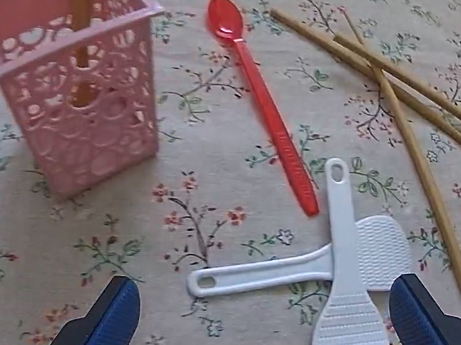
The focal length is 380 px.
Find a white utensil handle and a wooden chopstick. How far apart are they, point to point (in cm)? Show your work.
White utensil handle: pixel (219, 280), depth ≈ 20.1 cm
Wooden chopstick: pixel (377, 59), depth ≈ 27.3 cm
Difference across the image ≈ 18.2 cm
Depth difference = 27.3 − 20.1 = 7.2 cm
Total distance = √(difference across the image² + depth difference²) = √(18.2² + 7.2²) = 19.6 cm
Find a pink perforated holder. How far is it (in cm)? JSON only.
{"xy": [77, 160], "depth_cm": 18.1}
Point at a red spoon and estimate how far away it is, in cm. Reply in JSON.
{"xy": [225, 20], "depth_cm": 27.7}
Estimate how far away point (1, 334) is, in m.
0.16
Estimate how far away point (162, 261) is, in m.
0.20
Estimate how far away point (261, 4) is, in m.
0.30
